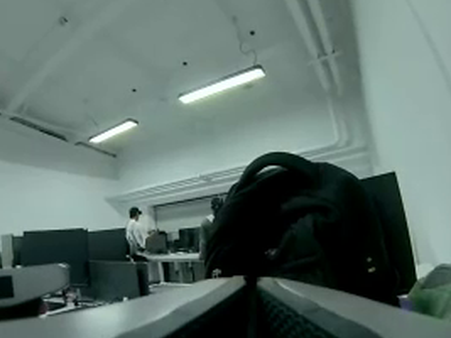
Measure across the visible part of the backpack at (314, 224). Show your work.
True span ~ 28.0 cm
Endpoints: (219, 210), (381, 235)
Span in the image = sqrt((381 - 219)**2 + (235 - 210)**2) = 164 px
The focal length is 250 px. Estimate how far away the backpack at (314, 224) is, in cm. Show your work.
Depth = focal length * true span / span in the image = 250 * 28.0 / 164 = 42.7 cm
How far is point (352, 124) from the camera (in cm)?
323.2
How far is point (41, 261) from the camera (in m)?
1.317
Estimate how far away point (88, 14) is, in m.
2.142
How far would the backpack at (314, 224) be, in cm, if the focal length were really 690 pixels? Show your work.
Depth = focal length * true span / span in the image = 690 * 28.0 / 164 = 117.8 cm
